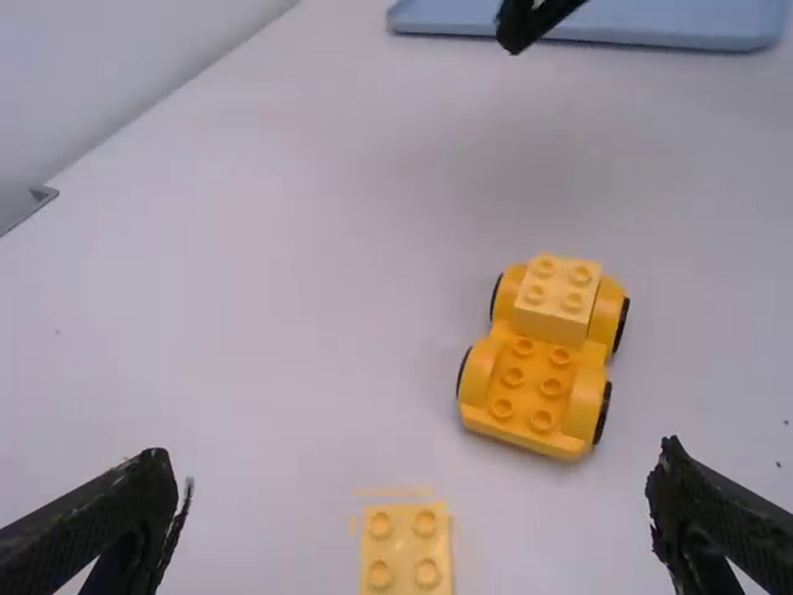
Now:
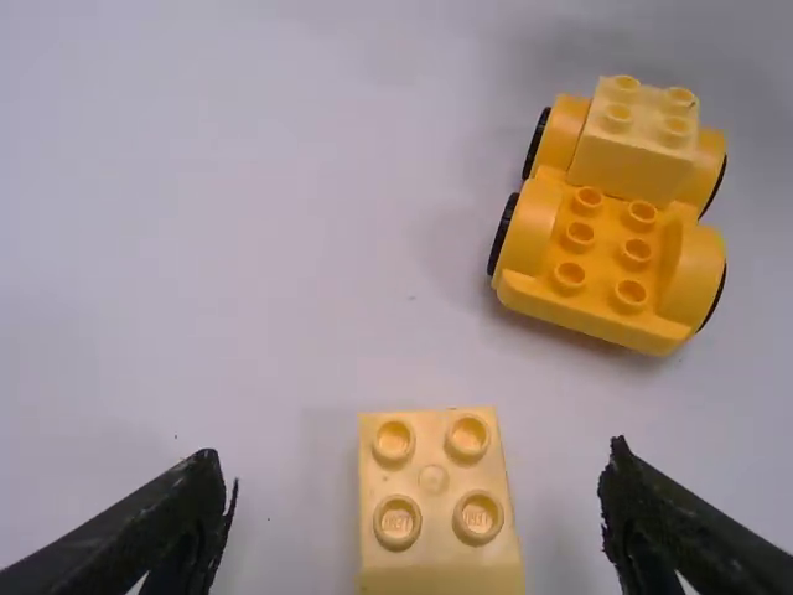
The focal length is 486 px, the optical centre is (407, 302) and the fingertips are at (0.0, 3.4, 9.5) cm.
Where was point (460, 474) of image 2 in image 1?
[418, 546]
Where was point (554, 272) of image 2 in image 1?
[491, 406]
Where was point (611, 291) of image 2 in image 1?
[529, 419]
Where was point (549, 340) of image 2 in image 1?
[501, 447]
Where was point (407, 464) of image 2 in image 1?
[388, 538]
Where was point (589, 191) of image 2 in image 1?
[525, 341]
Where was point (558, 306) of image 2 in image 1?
[496, 429]
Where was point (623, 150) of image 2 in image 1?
[540, 316]
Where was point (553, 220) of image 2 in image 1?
[491, 369]
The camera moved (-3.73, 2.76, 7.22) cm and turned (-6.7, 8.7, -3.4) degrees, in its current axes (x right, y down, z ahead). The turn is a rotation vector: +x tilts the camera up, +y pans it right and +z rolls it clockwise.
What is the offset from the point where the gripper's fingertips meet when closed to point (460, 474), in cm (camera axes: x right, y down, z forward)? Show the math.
Same point in image 1: (418, 546)
Lens distortion: small
Corrected for the turn = (418, 546) rotated by (6.7, -8.7, 3.4) degrees = (333, 479)
Parallax in x = 333 − 460 = -127 px
Pixels from centre = 333 − 407 = -74 px
Depth = (focal length × move right − pixels from centre × move ahead) ÷ parallax = (486 × (-3.73) − (-74) × 7.22) ÷ (-127) = (-1812.78 − (-534.28)) ÷ (-127) = -1278.5 ÷ (-127) = 10.1 cm
Right of the camera = (x − centre x) × depth ÷ focal length = (460 − 407) × 10.1 ÷ 486 = 1.1 cm
Down from the camera = (y − centre y) × depth ÷ focal length = (474 − 302) × 10.1 ÷ 486 = 3.6 cm
From the fingertips = (right, down, depth) − fingertips = (1.1, 3.6, 10.1) − (0.0, 3.4, 9.5) = (1.1, 0.2, 0.6) cm
Between the fingers? yes
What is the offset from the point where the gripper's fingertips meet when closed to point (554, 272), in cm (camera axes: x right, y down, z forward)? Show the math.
Same point in image 1: (491, 406)
Lens distortion: small
Corrected for the turn = (491, 406) rotated by (6.7, -8.7, 3.4) degrees = (411, 349)
Parallax in x = 411 − 554 = -143 px
Pixels from centre = 411 − 407 = 4 px
Depth = (focal length × move right − pixels from centre × move ahead) ÷ parallax = (486 × (-3.73) − 4 × 7.22) ÷ (-143) = (-1812.78 − 28.88) ÷ (-143) = -1841.66 ÷ (-143) = 12.9 cm
Right of the camera = (x − centre x) × depth ÷ focal length = (554 − 407) × 12.9 ÷ 486 = 3.9 cm
Down from the camera = (y − centre y) × depth ÷ focal length = (272 − 302) × 12.9 ÷ 486 = -0.8 cm
From the fingertips = (right, down, depth) − fingertips = (3.9, -0.8, 12.9) − (0.0, 3.4, 9.5) = (3.9, -4.2, 3.4) cm
Between the fingers? no
